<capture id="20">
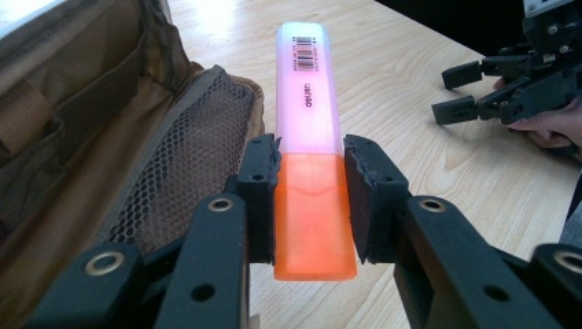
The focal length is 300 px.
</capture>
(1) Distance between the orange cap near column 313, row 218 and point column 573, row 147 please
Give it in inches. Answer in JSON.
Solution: {"answer_in": 14.2}
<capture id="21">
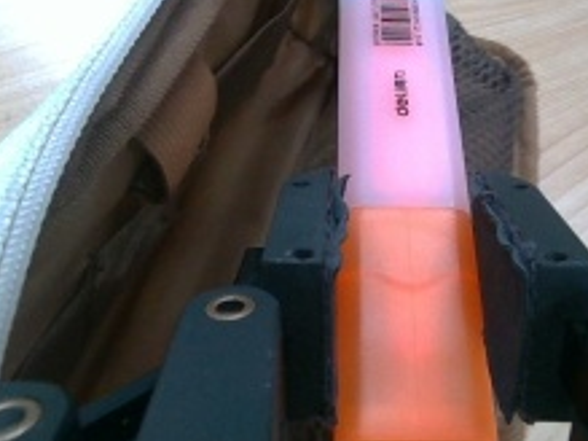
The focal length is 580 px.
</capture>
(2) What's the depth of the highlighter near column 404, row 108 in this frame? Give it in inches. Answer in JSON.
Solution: {"answer_in": 4.2}
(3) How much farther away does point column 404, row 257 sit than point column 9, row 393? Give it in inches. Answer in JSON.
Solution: {"answer_in": 1.1}
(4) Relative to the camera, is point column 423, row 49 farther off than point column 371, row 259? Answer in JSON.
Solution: {"answer": true}
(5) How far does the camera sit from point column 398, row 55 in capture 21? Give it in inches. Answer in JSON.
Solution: {"answer_in": 4.5}
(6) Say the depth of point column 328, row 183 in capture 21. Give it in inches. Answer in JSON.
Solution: {"answer_in": 3.9}
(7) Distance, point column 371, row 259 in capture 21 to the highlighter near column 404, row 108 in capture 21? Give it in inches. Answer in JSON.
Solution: {"answer_in": 1.2}
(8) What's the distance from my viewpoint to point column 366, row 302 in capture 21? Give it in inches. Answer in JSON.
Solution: {"answer_in": 3.6}
